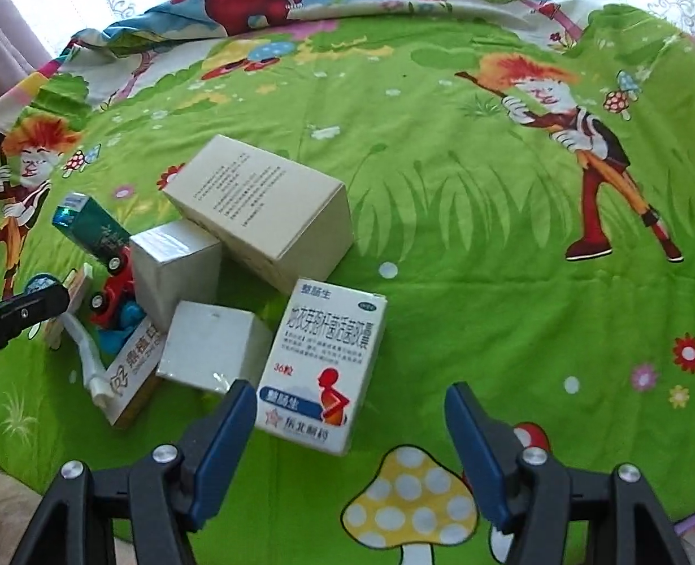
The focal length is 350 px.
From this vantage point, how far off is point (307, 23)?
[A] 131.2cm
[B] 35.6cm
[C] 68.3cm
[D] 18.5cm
B

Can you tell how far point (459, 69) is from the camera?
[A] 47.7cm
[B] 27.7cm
B

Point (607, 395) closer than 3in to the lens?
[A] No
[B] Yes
A

